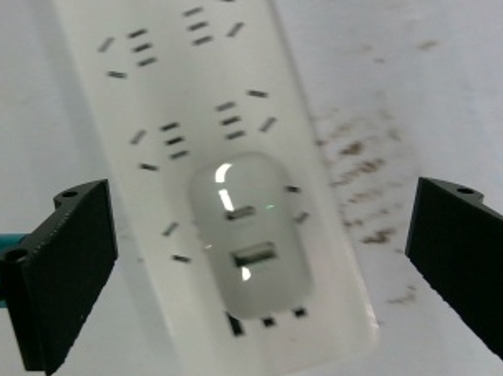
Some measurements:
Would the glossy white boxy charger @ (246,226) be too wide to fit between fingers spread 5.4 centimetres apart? no
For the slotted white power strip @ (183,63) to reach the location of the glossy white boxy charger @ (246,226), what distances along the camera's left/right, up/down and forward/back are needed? right by 2.7 centimetres, down by 6.9 centimetres and forward by 0.1 centimetres
